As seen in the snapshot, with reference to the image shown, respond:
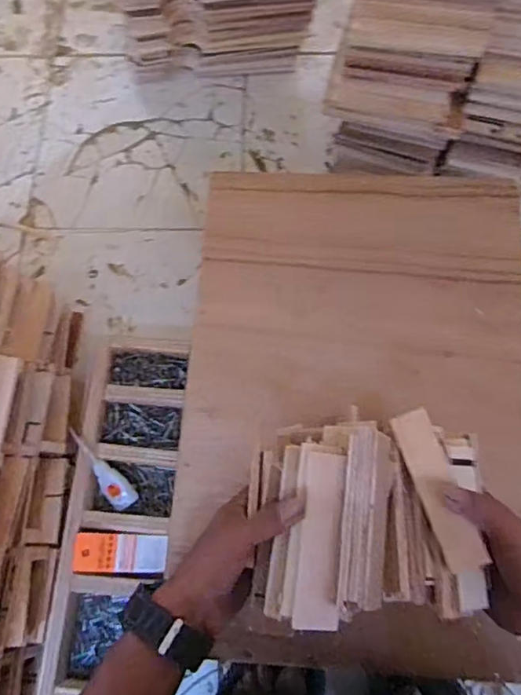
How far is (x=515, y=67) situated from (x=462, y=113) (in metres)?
0.066

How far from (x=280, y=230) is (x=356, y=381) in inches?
7.53

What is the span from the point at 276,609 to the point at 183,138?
661mm

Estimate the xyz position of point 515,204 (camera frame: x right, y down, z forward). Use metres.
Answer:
(0.281, -0.158, 0.607)

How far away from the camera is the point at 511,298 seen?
57.1cm

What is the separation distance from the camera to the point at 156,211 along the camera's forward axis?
783 millimetres

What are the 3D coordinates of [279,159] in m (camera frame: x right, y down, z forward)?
(0.028, -0.270, 0.795)

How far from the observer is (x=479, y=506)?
39.2 cm

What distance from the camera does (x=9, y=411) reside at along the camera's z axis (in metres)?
0.522

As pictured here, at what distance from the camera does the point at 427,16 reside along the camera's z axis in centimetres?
51.1

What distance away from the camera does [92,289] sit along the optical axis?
2.445 feet

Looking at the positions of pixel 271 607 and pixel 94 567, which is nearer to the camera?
pixel 271 607

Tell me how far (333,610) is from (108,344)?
425 mm

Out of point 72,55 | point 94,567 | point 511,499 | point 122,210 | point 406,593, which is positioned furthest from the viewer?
point 72,55

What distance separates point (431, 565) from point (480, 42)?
46.4cm

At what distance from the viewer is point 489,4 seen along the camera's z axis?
1.583 feet

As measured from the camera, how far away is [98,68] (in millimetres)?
852

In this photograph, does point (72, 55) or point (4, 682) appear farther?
point (72, 55)

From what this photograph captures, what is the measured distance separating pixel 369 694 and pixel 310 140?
2.295ft

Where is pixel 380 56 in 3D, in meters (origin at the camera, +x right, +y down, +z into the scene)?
(0.121, -0.293, 0.554)

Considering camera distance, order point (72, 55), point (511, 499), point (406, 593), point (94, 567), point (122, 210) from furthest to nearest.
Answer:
point (72, 55)
point (122, 210)
point (94, 567)
point (511, 499)
point (406, 593)

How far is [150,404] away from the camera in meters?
0.671

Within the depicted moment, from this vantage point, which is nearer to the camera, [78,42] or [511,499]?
[511,499]
